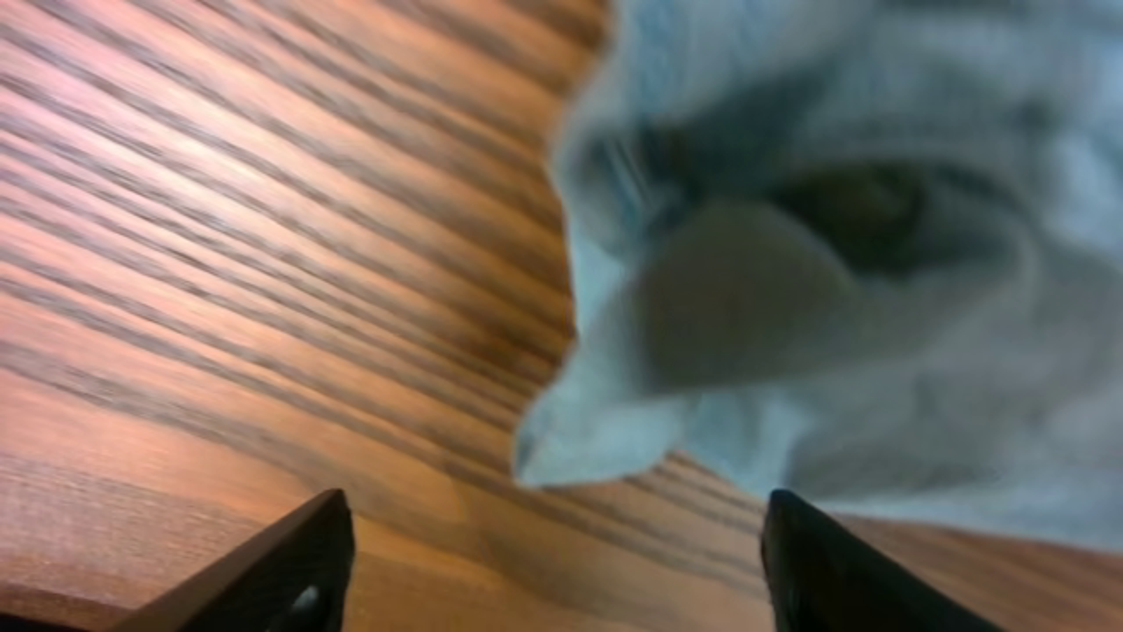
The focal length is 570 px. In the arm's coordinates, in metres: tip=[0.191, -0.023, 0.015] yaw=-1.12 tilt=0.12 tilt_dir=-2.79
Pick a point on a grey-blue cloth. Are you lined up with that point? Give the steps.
Grey-blue cloth: pixel (890, 380)
Going straight down, the gripper lands at: (560, 413)
Gap right in the picture ≈ 0.063 m
Gap up in the picture ≈ 0.013 m
Picture right, in the arm's axes = (cos(yaw), sin(yaw)) = (cos(-1.12), sin(-1.12)) = (0.436, -0.900)
Picture up, in the arm's axes = (-sin(yaw), cos(yaw)) = (0.900, 0.436)
Move = gap right * picture right + gap up * picture up = 0.063 * (0.436, -0.900) + 0.013 * (0.900, 0.436) = (0.039, -0.051) m
New position = tip + move = (0.191, -0.023) + (0.039, -0.051) = (0.230, -0.074) m
Length of the move = sqrt(0.039^2 + (-0.051)^2) = 0.064 m
Lined up (within 0.02 m)? 0.064 >= 0.02, so no
